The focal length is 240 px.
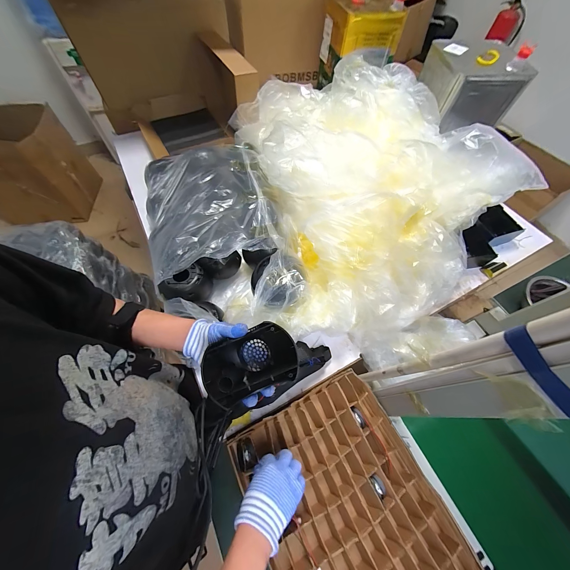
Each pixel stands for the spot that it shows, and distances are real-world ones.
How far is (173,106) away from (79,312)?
1.070 metres

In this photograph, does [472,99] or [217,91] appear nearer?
[472,99]

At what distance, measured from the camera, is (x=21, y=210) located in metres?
1.412

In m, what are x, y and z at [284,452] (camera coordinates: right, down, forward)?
(-0.002, 0.299, 0.429)

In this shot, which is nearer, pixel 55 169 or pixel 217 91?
pixel 217 91

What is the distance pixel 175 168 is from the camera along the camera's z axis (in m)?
0.742

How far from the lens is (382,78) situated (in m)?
0.685

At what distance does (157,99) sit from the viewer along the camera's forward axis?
0.966 metres

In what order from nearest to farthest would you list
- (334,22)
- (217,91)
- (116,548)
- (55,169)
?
1. (116,548)
2. (334,22)
3. (217,91)
4. (55,169)

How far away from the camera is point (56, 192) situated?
140.5 centimetres

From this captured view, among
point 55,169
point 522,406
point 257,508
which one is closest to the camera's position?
point 522,406

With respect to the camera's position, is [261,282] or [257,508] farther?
[261,282]

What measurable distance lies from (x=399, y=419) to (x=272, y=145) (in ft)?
2.379

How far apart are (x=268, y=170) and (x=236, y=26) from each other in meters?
0.782

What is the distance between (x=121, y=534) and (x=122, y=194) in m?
1.953

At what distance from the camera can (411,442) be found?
53.7 cm

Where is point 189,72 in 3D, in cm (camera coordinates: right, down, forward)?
(-37.2, -82.8, 93.4)

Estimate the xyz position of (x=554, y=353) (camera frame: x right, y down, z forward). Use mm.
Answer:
(218, 56, 194)

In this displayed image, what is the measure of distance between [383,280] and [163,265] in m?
0.496

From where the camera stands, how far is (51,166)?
129.7 cm

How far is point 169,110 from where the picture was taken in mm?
1023

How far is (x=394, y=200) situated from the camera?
45.6 centimetres

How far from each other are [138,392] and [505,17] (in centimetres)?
247.0
